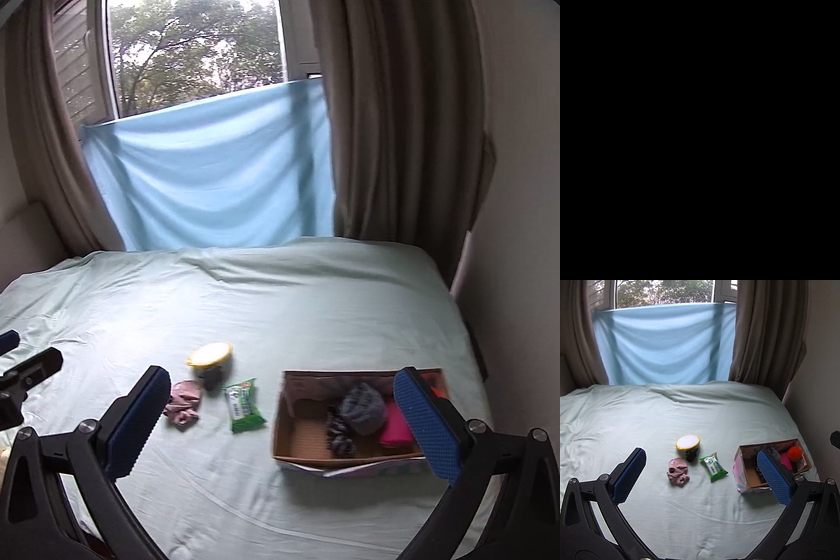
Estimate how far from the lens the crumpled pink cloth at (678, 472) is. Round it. approximately 48cm
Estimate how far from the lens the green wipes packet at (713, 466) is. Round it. approximately 51cm
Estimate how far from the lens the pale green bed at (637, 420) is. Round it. approximately 69cm
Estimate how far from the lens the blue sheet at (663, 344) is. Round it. approximately 92cm
